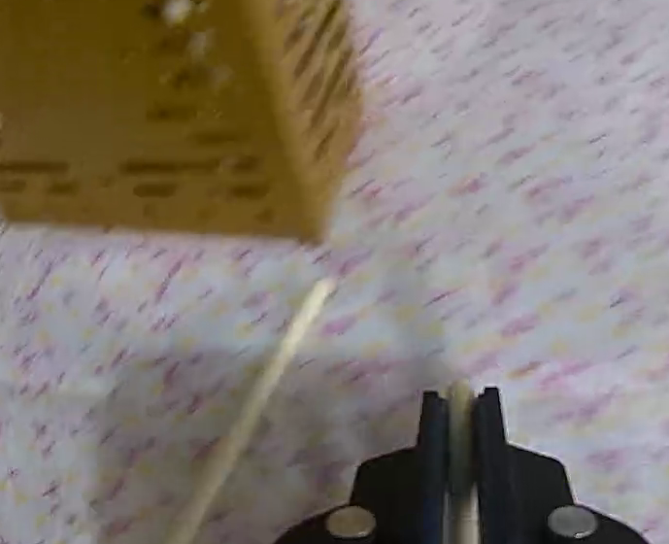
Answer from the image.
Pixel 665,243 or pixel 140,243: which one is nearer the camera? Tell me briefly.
Going with pixel 665,243.
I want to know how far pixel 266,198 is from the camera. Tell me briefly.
7.0 inches, roughly.
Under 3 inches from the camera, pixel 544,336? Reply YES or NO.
NO
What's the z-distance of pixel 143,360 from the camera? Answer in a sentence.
The camera is 6.9 inches from pixel 143,360.
